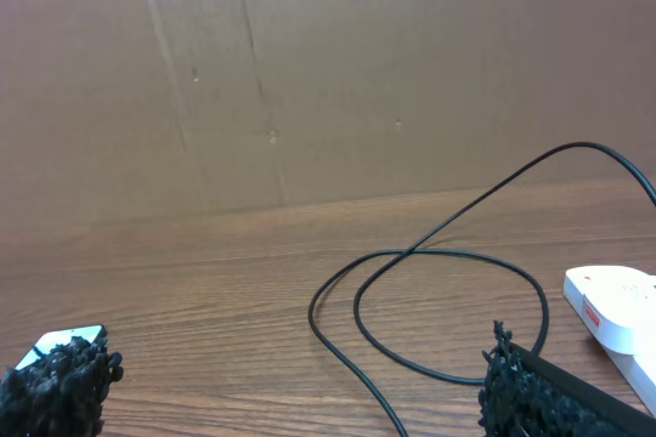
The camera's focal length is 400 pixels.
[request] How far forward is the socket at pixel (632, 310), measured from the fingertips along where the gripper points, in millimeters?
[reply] roughly 140 mm
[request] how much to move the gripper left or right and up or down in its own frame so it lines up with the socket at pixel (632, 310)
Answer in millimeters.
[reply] right: 219 mm / down: 93 mm
